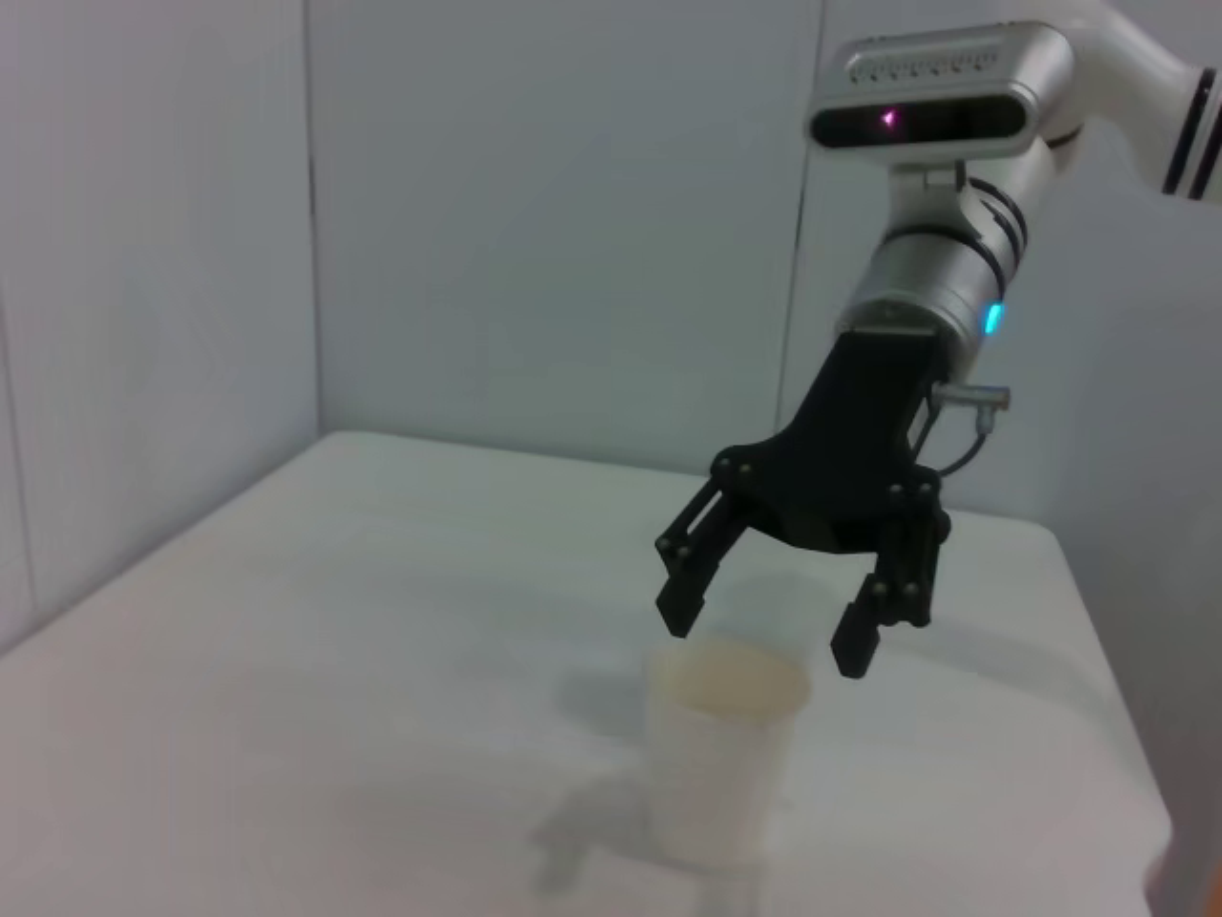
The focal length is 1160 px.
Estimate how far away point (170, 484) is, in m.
0.739
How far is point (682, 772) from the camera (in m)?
0.470
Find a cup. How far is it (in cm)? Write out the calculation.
Pixel: (701, 782)
Edges: (729, 640), (729, 868)
Size in the image = 868 - 640 = 228 px
Actual size ≈ 9.4 cm
Depth = focal length * actual size / size in the image = 1160 * 9.4 / 228 = 47.8 cm
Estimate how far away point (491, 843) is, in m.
0.495
